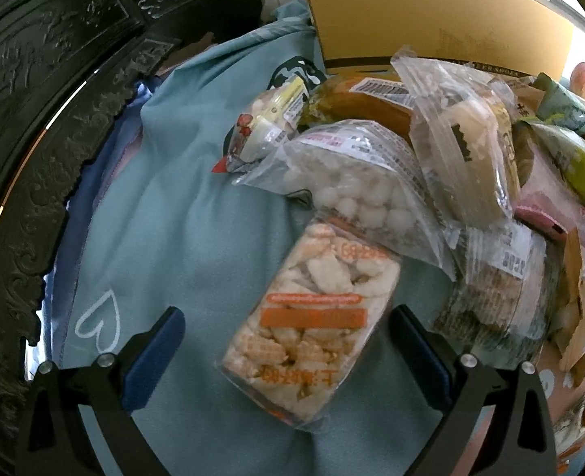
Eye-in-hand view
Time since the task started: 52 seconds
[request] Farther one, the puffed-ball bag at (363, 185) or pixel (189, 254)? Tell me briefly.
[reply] Pixel (189, 254) sits farther back.
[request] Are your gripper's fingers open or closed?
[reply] They are open, with one on each side of a packet.
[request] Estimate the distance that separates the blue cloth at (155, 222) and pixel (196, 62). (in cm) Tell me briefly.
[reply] Best guess: 21.5 centimetres.
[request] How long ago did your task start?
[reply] 52 seconds ago
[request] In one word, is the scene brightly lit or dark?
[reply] Bright
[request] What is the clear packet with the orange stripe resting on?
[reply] It is resting on a blue cloth.
